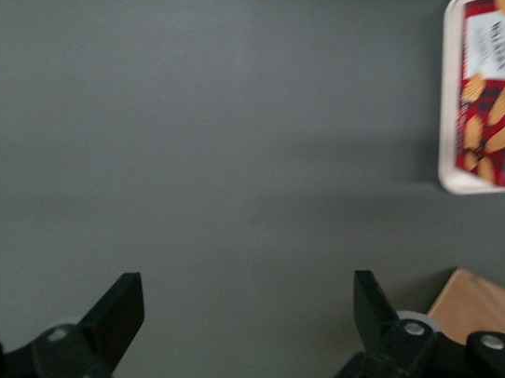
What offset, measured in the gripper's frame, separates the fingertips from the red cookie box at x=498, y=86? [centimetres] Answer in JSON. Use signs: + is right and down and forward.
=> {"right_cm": 26.8, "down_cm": -9.3, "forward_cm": 25.7}
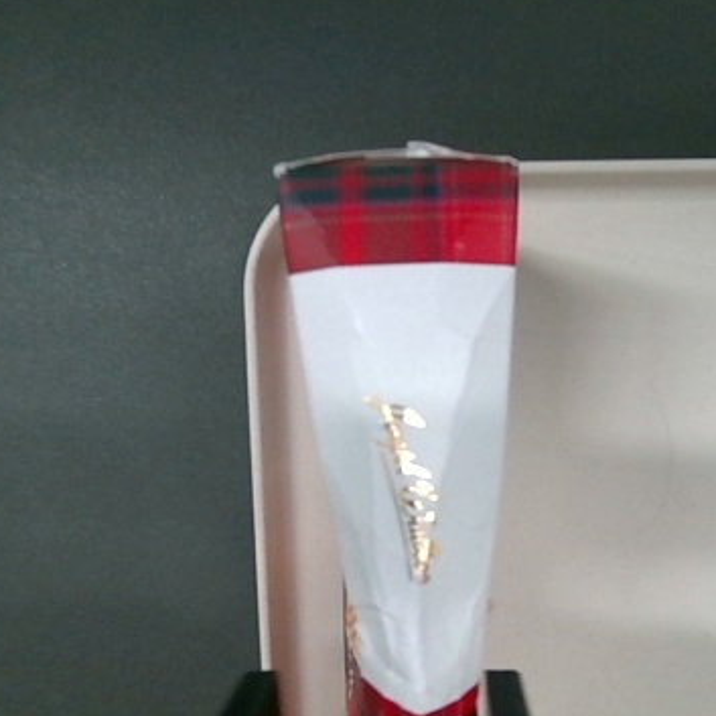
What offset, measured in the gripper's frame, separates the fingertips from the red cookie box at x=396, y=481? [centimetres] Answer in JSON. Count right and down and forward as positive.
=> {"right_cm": 0.6, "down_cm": -5.3, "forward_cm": -2.5}
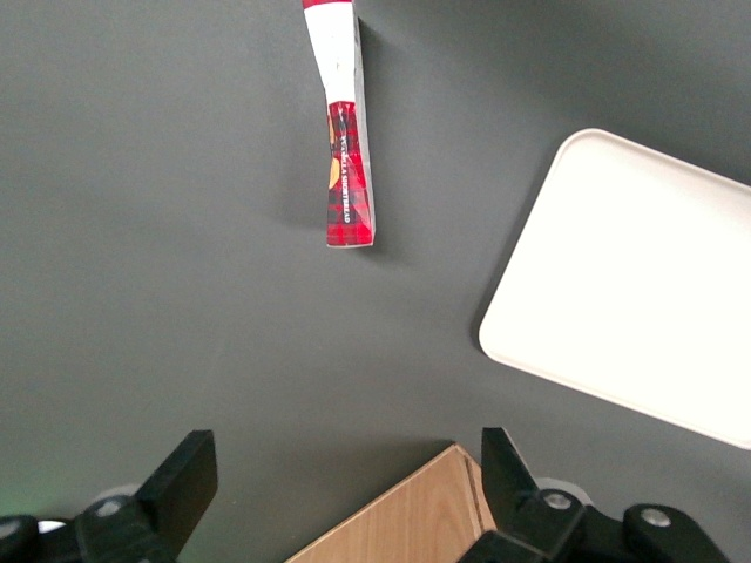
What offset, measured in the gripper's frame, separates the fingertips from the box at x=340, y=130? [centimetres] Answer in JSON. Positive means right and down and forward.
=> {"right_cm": -1.7, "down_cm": -14.3, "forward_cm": 23.1}
